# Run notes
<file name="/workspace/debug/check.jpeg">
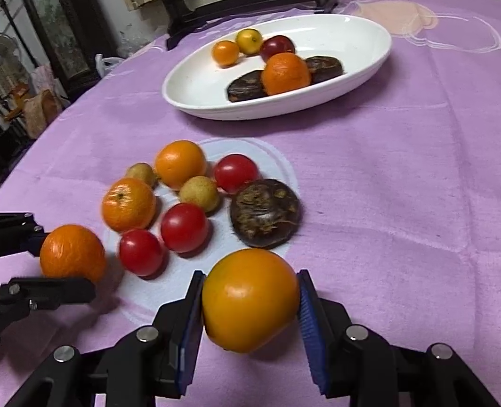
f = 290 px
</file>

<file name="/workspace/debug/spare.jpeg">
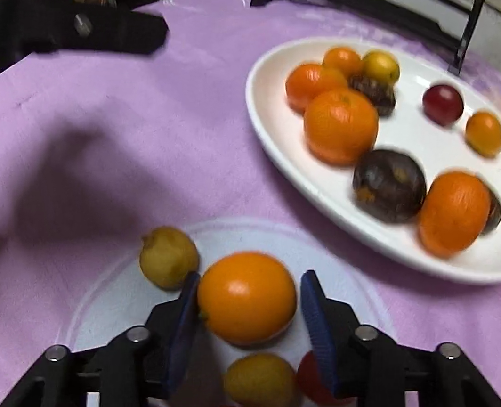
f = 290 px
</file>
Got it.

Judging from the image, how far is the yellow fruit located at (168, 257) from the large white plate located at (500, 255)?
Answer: ~18.6 centimeters.
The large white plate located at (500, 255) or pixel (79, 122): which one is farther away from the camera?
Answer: Pixel (79, 122).
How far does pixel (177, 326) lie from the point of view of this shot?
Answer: ~8.1 centimeters.
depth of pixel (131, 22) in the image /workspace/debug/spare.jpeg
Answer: ~7.9 centimeters.
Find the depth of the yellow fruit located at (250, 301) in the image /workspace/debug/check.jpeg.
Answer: ~9.2 centimeters.
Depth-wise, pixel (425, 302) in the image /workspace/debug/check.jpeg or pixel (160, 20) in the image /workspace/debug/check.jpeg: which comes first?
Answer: Pixel (425, 302) in the image /workspace/debug/check.jpeg.
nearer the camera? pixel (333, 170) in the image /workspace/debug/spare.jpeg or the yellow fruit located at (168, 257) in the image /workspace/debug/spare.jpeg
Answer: The yellow fruit located at (168, 257) in the image /workspace/debug/spare.jpeg.
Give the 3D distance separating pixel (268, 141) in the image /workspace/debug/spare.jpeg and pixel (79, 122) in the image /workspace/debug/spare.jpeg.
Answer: ~16.2 centimeters.
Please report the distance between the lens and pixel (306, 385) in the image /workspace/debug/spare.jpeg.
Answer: ~8.8 centimeters.
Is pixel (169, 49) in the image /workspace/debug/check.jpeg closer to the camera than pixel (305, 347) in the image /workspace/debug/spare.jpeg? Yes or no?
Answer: No.
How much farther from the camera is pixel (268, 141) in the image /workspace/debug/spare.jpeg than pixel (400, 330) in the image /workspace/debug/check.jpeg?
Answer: 2.9 centimeters.
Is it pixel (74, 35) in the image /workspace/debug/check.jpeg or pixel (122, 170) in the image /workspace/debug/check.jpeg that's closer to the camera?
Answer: Pixel (122, 170) in the image /workspace/debug/check.jpeg.
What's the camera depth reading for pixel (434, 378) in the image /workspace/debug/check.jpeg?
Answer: ~5.2 centimeters.
